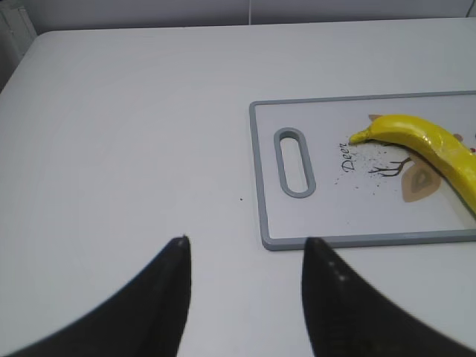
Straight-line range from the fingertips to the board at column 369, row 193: 0.324 metres.
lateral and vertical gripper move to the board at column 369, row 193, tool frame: Right: 0.141 metres and down: 0.099 metres.
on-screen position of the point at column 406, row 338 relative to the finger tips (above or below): Below.
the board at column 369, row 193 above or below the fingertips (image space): Above.
